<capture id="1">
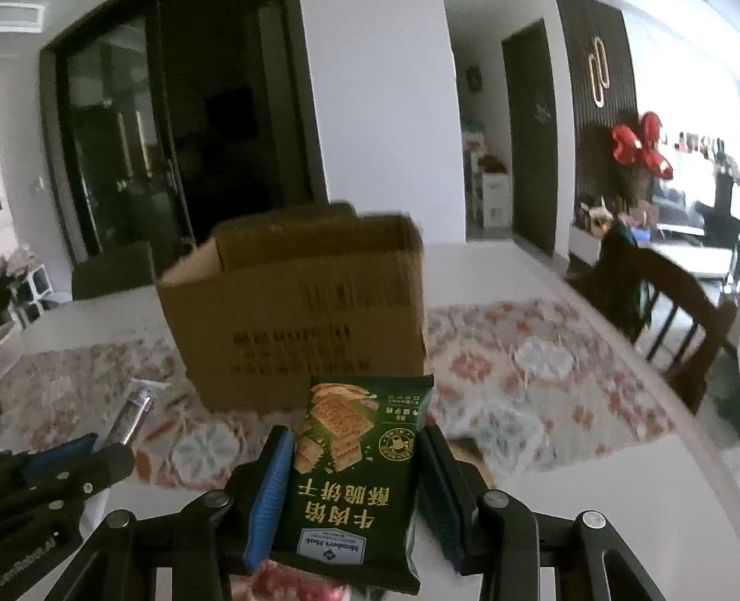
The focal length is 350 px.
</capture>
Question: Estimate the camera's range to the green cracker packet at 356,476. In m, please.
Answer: I'd estimate 0.10 meters.

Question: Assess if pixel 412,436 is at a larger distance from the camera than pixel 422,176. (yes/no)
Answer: no

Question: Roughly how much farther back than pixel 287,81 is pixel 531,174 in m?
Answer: Close to 1.52 meters.

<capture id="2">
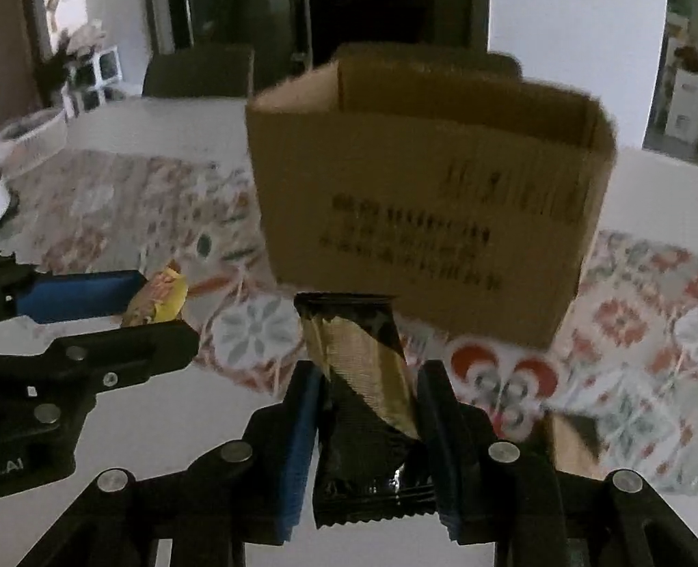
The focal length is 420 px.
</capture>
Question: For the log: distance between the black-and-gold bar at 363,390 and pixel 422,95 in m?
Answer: I get 0.29 meters.

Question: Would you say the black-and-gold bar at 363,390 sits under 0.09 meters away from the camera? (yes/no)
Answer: no

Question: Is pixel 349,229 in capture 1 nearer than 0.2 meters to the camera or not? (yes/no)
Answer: no

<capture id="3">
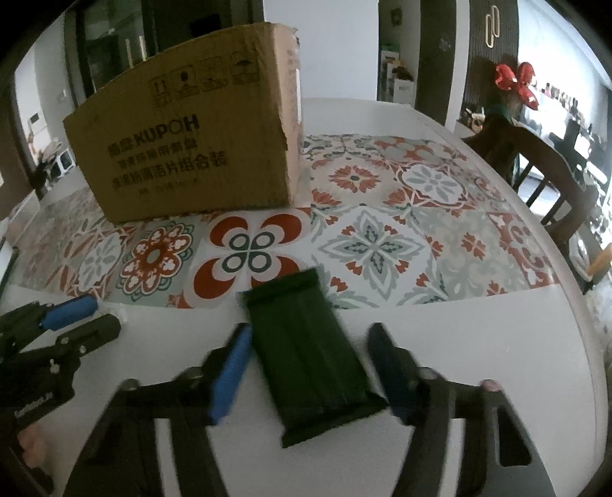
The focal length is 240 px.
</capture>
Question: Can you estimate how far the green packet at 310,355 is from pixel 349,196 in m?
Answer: About 0.15 meters, straight-line.

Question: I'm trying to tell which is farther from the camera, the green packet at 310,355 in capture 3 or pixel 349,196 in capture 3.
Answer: The farther one is pixel 349,196 in capture 3.

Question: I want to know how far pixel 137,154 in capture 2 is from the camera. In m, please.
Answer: The depth is 0.62 meters.

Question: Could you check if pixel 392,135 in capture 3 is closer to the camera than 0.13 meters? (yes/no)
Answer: no

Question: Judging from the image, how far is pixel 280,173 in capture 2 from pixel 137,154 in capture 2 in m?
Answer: The distance is about 0.48 meters.

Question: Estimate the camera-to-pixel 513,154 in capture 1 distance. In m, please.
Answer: Its depth is about 3.06 meters.

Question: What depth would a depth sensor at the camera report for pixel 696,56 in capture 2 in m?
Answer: The depth is 2.15 meters.

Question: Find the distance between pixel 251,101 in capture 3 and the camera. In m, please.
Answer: Pixel 251,101 in capture 3 sits about 0.12 meters away.

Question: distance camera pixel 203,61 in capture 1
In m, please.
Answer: Looks like 1.23 meters.

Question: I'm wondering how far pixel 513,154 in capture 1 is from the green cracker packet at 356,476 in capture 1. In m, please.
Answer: Approximately 3.64 meters.

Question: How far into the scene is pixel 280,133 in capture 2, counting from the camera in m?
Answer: Pixel 280,133 in capture 2 sits about 0.25 meters away.

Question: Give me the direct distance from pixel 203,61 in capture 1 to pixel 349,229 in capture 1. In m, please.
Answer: 1.59 meters

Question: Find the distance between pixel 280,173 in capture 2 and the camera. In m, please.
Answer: Close to 0.27 meters.

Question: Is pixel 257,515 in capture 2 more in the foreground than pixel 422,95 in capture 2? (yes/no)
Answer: yes

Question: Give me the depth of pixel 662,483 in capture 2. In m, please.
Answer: Roughly 0.18 meters.

